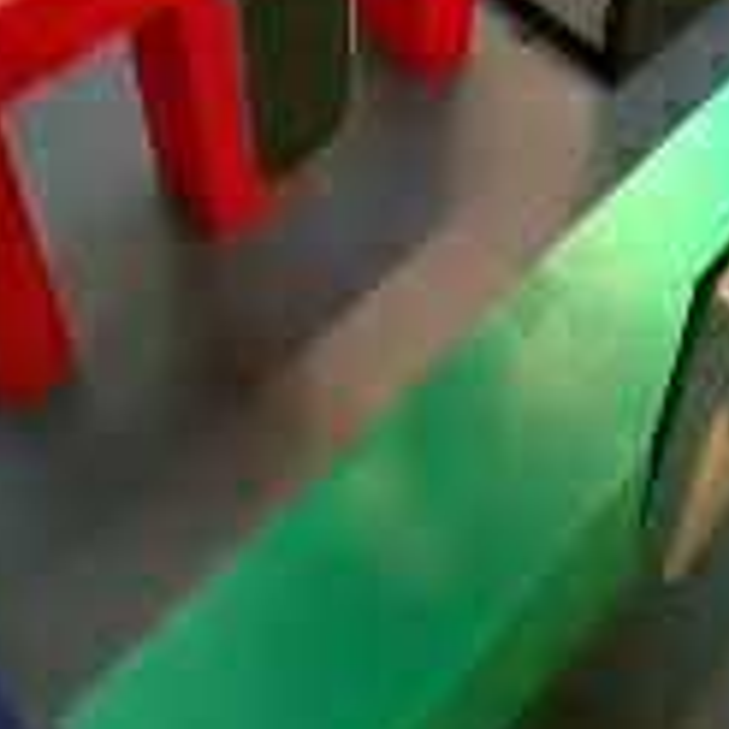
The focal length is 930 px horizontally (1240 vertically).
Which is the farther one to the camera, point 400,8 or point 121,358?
point 400,8

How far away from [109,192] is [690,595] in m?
0.167

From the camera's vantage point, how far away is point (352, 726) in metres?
0.135

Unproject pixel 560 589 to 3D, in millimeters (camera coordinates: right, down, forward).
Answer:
(34, 29, 156)

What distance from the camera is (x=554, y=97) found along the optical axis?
0.882 feet

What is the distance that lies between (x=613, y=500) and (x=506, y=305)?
3.7cm

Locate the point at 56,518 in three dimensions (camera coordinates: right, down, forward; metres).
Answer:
(-0.066, 0.025, 0.202)

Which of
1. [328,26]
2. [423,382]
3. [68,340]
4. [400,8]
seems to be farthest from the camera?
[400,8]

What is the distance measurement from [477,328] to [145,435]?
0.268ft

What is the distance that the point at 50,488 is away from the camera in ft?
0.675

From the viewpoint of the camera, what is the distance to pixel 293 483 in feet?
0.669

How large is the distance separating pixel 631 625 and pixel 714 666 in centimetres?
1.7

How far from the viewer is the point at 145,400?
21.8cm

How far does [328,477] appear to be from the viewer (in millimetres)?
158

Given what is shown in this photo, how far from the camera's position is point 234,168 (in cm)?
23.8

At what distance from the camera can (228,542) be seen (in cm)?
19.7

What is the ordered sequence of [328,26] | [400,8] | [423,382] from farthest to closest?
1. [400,8]
2. [423,382]
3. [328,26]

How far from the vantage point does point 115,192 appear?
0.839ft

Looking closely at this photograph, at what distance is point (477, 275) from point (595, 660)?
0.275 feet

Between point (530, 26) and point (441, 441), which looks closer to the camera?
point (441, 441)

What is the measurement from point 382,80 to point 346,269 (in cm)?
5.9

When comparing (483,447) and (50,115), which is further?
(50,115)

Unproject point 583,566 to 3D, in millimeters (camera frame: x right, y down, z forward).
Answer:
(39, 27, 160)
